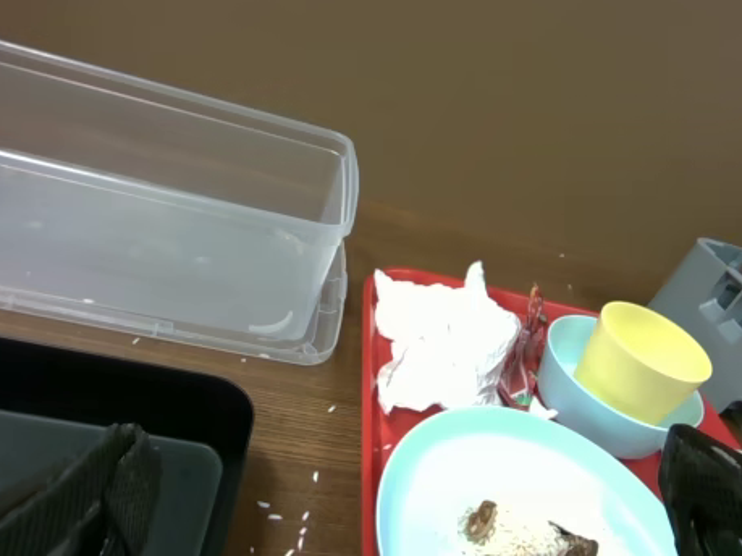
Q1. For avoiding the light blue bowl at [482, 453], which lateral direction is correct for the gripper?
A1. Left.

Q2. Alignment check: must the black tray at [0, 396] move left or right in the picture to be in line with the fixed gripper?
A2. Right.

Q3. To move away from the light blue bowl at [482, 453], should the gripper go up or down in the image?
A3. Up.

